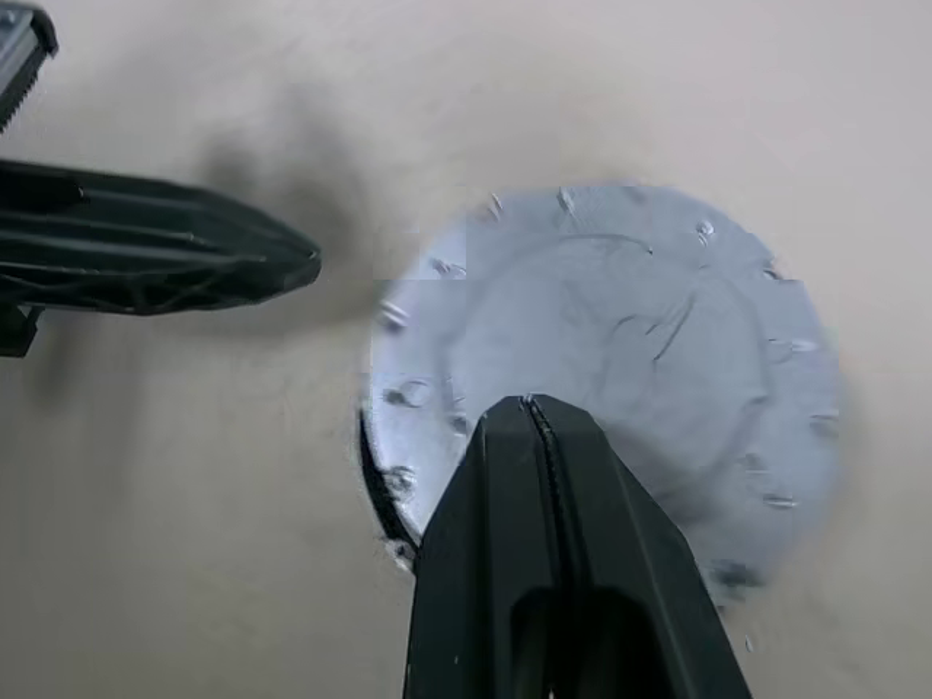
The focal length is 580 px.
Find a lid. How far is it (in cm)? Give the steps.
Pixel: (640, 364)
Edge pixels: (371, 356), (838, 419)
Apparent size = √((838 − 371)² + (419 − 356)²) = 471 px
True size ≈ 8.6 cm
Depth = focal length × true size / apparent size = 580 × 8.6 / 471 = 10.6 cm
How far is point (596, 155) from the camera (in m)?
0.186
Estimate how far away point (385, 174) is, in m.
0.192
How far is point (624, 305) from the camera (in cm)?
10.9
